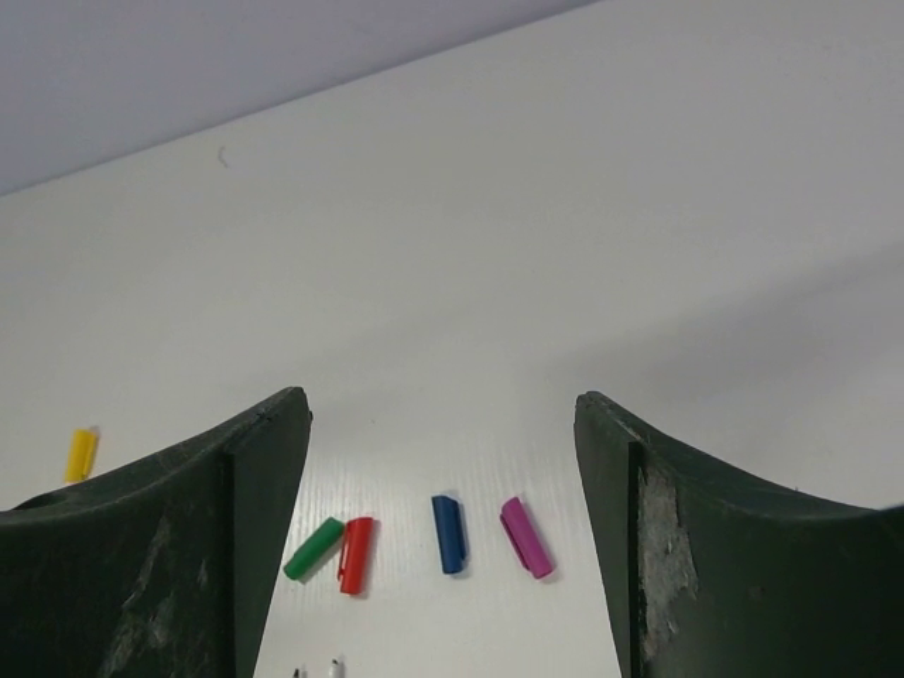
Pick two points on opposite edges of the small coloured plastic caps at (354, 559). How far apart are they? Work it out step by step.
Real size ≈ 4.0 cm
Edge pixels: (348, 593), (362, 517)
Apparent size = √((362 - 348)² + (593 - 517)²) = 77 px
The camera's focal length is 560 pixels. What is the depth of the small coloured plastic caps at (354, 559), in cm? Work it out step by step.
Depth = focal length × real size / apparent size = 560 × 4.0 / 77 = 29.1 cm
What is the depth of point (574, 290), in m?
0.368
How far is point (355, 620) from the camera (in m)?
0.299
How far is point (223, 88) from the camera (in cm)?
56.3
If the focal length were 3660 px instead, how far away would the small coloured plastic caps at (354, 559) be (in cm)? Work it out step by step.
Depth = focal length × real size / apparent size = 3660 × 4.0 / 77 = 190.1 cm
